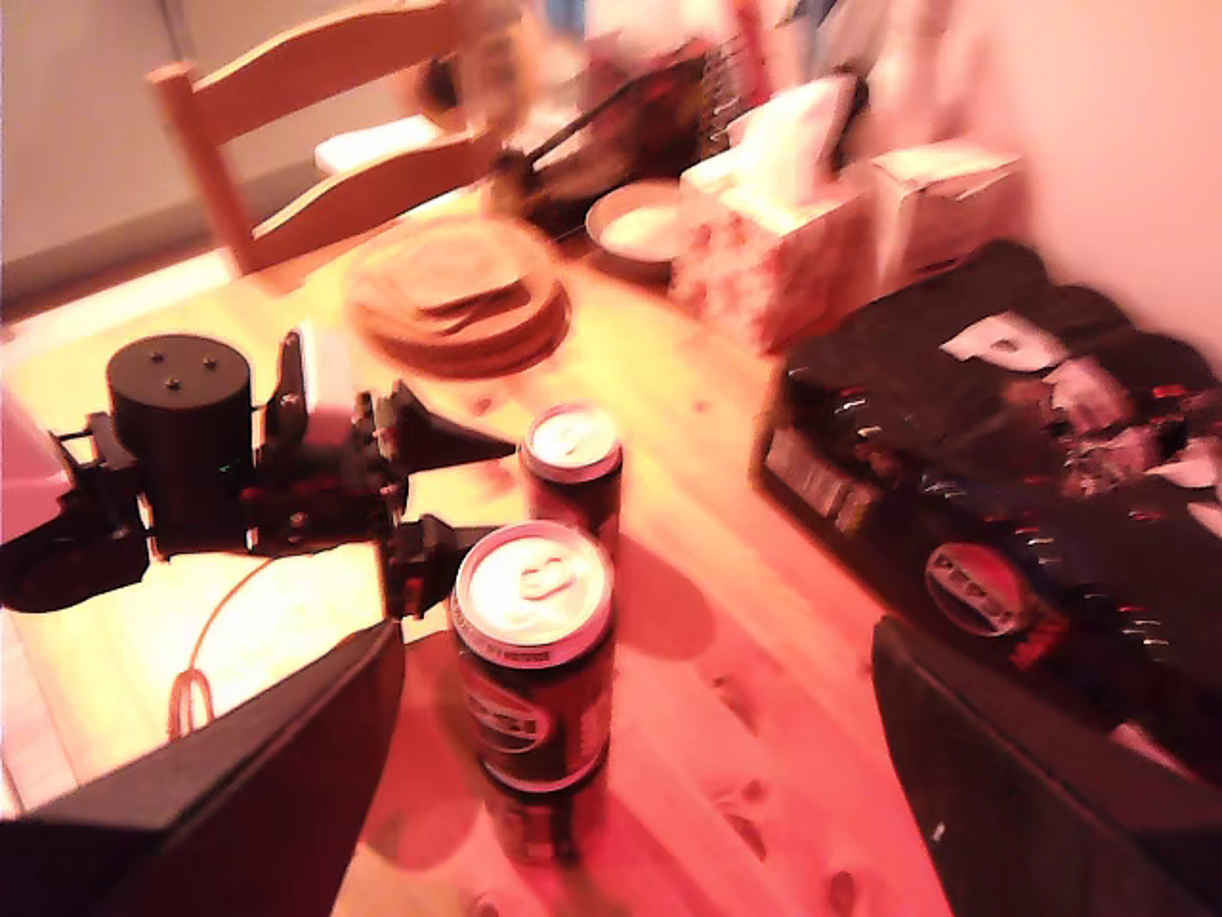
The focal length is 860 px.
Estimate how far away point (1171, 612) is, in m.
0.450
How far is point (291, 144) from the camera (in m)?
1.942
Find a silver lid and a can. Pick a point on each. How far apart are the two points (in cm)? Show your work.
Silver lid: pixel (531, 591), depth ≈ 32.2 cm
Can: pixel (569, 453), depth ≈ 51.7 cm
Offset in the image plane ≈ 5.4 cm
Depth offset = 51.7 - 32.2 = 19.5 cm
Straight-line distance = sqrt(offset in the image plane^2 + depth offset^2) = sqrt(5.4^2 + 19.5^2) = 20.2 cm
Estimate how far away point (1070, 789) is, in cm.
8.4
